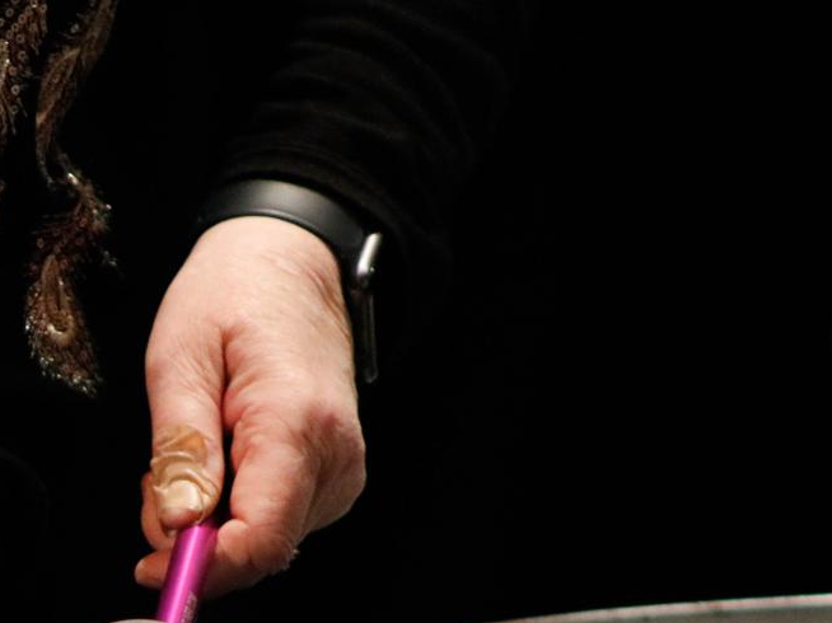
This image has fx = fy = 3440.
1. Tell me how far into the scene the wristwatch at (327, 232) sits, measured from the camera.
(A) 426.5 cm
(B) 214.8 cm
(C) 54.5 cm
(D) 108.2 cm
D
